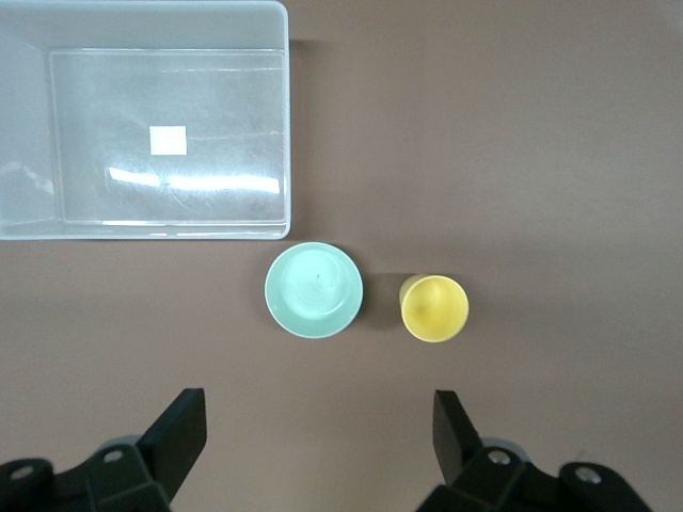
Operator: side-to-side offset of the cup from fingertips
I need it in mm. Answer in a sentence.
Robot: It's 124 millimetres right.
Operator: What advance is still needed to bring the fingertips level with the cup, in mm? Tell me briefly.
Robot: About 367 millimetres along the axis.
